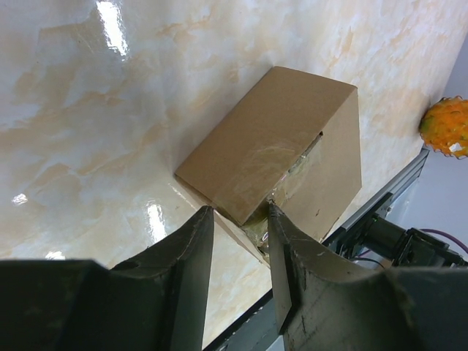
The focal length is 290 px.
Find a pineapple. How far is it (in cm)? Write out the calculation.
Pixel: (444, 123)
Endpoints: (443, 98), (443, 153)
Size in the image = 153 - 98 = 55 px
Actual size: about 10.0 cm
Depth = focal length * actual size / size in the image = 290 * 10.0 / 55 = 52.7 cm
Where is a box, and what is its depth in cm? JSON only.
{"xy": [285, 148], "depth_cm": 15.3}
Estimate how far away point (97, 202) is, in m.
0.146
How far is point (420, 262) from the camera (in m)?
0.441
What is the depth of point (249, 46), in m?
0.173
